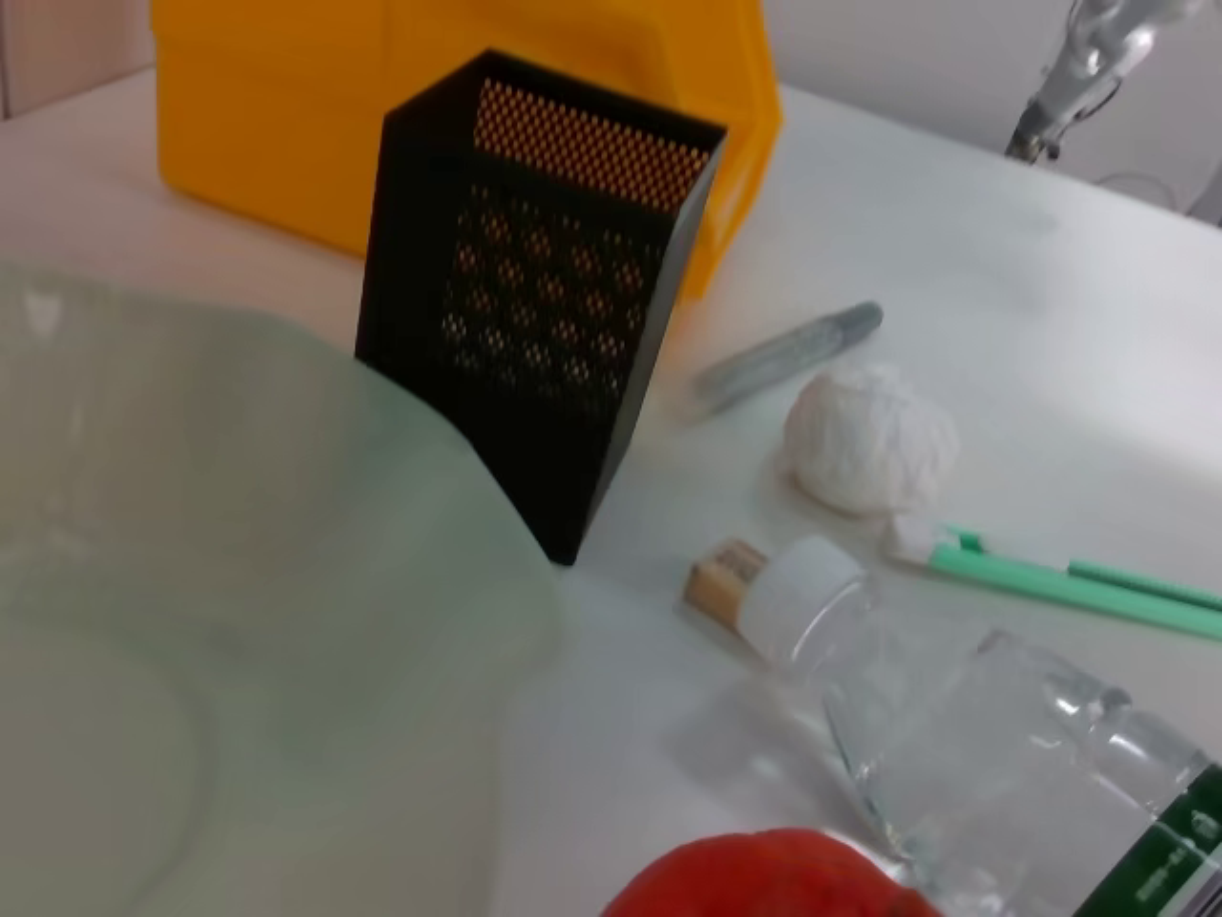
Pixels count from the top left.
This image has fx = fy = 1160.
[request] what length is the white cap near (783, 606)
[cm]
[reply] 3.1
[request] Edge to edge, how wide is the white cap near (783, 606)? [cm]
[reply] 1.7
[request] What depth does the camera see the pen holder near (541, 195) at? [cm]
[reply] 26.6
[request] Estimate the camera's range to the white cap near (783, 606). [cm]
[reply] 27.1
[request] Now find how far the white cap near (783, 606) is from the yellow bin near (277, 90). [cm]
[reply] 25.7
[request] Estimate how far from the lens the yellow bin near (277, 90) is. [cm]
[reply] 40.1
